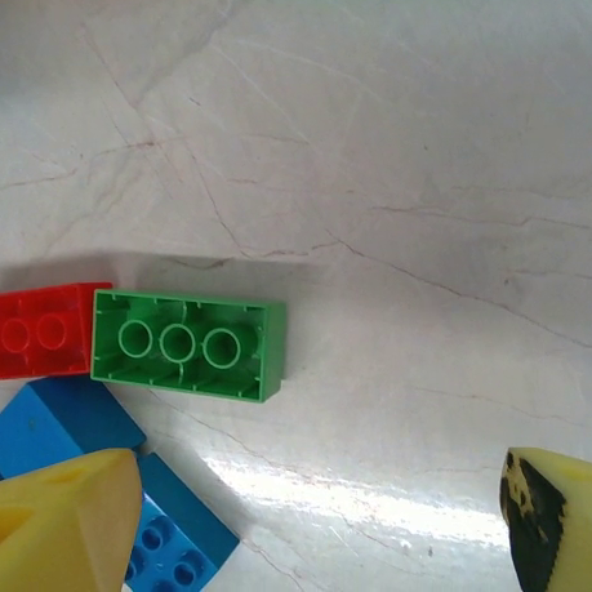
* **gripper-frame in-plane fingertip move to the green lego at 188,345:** left by 4.4 cm, then down by 2.3 cm
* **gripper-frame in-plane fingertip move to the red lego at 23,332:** left by 10.9 cm, then down by 2.7 cm
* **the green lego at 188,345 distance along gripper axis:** 7.8 cm
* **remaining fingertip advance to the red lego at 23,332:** 9.3 cm
